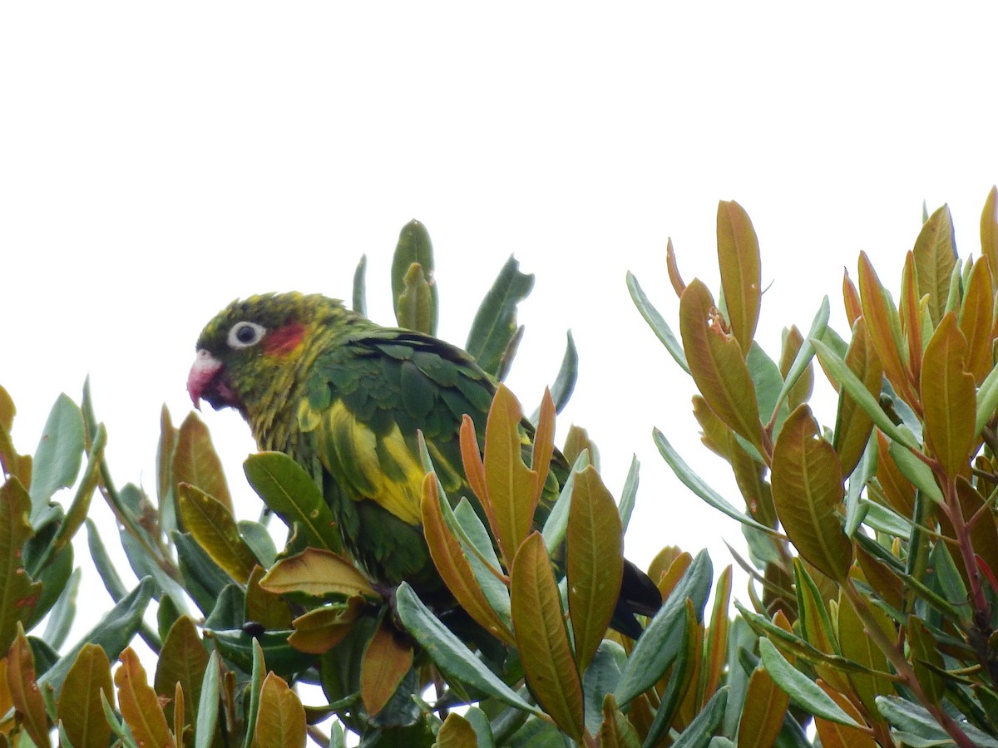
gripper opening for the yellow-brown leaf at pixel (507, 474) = 0.7 inches.
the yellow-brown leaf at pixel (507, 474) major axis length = 2.4 inches.
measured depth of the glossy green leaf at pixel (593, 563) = 21.1 inches.
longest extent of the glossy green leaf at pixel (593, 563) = 2.7 inches.
